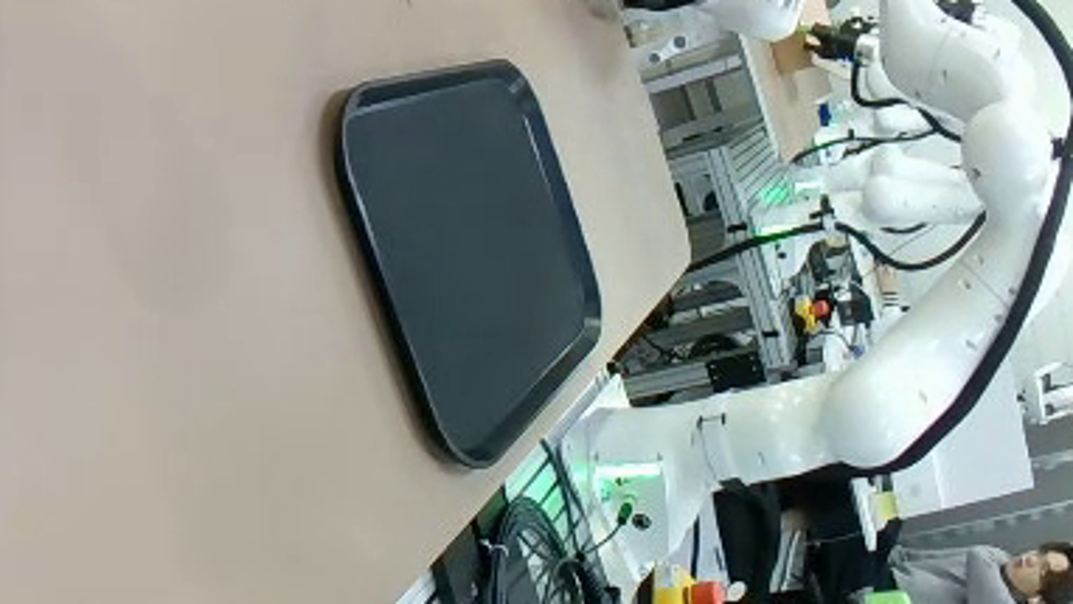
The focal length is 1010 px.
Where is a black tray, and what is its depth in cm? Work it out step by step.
Position in the image: (445, 155)
Endpoints: (417, 76), (531, 417)
Size in pixels = sqrt((531 - 417)**2 + (417 - 76)**2) = 360 px
Actual size ~ 26.5 cm
Distance from the camera = focal length * actual size / size in pixels = 1010 * 26.5 / 360 = 74.3 cm
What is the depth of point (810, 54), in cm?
267.3
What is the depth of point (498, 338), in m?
0.744
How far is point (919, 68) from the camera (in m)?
1.102
